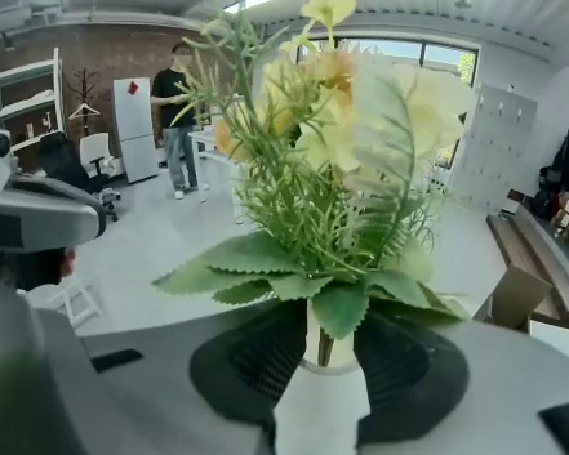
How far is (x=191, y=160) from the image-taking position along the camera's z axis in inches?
86.87

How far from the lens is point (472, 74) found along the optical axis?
5.031 feet

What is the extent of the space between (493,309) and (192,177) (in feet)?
8.959

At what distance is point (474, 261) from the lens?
50.68 inches

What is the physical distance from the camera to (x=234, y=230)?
1804 millimetres

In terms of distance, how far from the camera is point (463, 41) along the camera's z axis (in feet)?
4.270

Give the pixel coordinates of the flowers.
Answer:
(330, 133)

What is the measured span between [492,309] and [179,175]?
8.855ft

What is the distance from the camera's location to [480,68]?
4.392 feet

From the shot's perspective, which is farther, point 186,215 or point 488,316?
point 186,215

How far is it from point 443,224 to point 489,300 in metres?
2.212

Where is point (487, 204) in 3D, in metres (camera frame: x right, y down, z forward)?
(2.821, -0.248, 1.817)

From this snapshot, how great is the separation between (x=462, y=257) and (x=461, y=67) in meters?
3.023

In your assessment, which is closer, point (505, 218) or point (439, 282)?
point (439, 282)

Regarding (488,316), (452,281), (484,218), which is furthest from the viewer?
(484,218)

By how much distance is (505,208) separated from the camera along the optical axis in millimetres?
1814

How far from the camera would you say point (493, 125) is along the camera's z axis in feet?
4.469

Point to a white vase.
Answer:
(319, 373)

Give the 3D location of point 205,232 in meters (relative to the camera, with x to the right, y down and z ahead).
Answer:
(-0.713, 0.054, 1.778)
